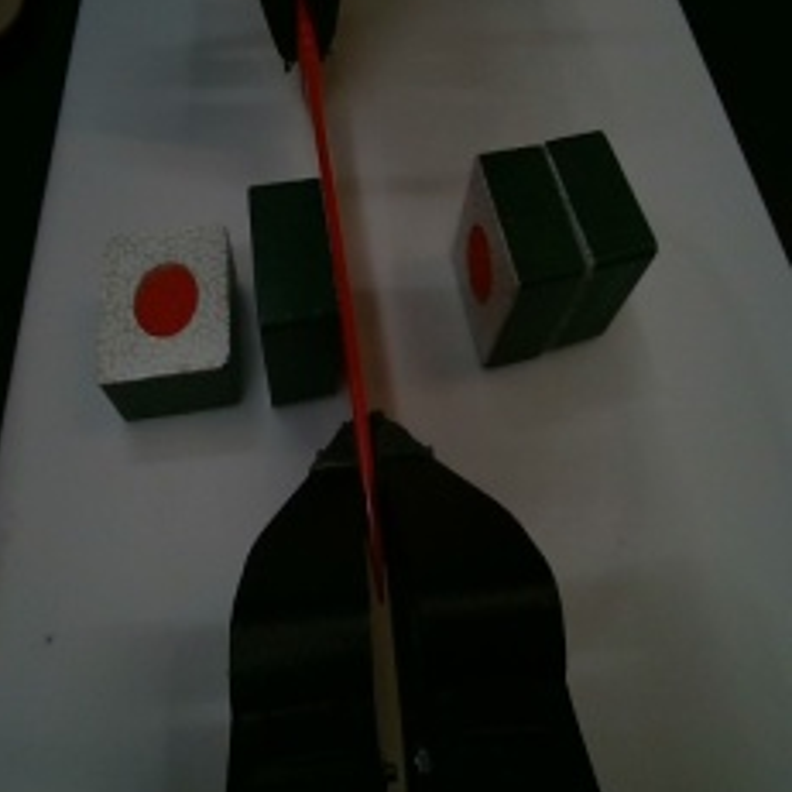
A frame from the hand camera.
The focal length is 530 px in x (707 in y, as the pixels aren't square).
[request] Is the breadth of the single dark green sushi block at (286, 300) smaller than 0.3 inches? Yes or no?
[reply] No
